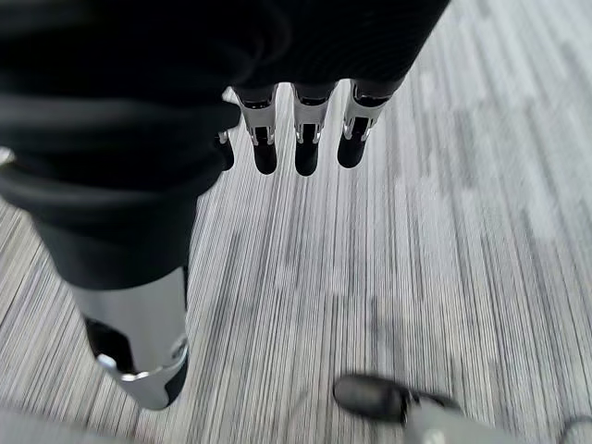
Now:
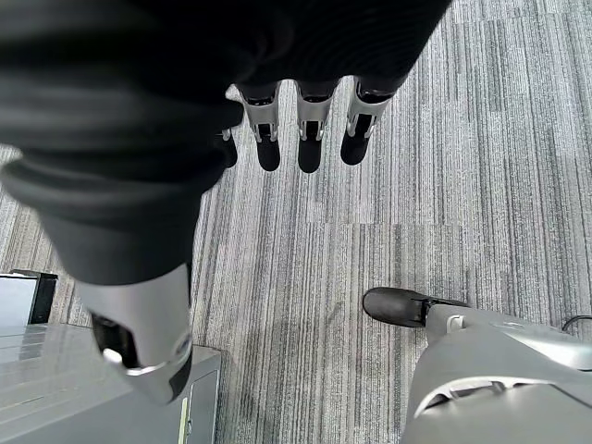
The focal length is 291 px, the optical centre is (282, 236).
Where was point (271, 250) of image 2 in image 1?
[231, 319]
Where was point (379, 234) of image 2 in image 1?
[354, 307]
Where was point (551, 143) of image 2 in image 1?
[527, 224]
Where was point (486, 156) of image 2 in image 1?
[462, 231]
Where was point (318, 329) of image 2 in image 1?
[278, 423]
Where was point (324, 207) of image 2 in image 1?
[294, 273]
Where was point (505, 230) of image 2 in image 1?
[489, 311]
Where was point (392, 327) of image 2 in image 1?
[367, 422]
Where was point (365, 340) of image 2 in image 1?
[335, 443]
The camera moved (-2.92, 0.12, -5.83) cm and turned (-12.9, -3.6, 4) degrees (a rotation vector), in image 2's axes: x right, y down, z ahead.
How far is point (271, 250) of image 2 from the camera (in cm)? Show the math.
In image 1: (231, 319)
Lens distortion: small
Without the rotation = (231, 319) rotated by (12.9, 3.6, -4) degrees = (255, 254)
Parallax in x = 255 - 271 = -16 px
Pixels from centre = 255 - 282 = -27 px
Depth = (focal length × move right - pixels from centre × move ahead) / parallax = (291 × (-2.92) - (-27) × (-5.83)) / (-16) = (-849.72 - 157.41) / (-16) = -1007.13 / (-16) = 62.9 cm
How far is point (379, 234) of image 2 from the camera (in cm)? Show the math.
In image 1: (354, 307)
Lens distortion: small
Without the rotation = (354, 307) rotated by (12.9, 3.6, -4) degrees = (374, 235)
Parallax in x = 374 - 379 = -5 px, too small to triangulate
Depth ≈ 58.2 cm
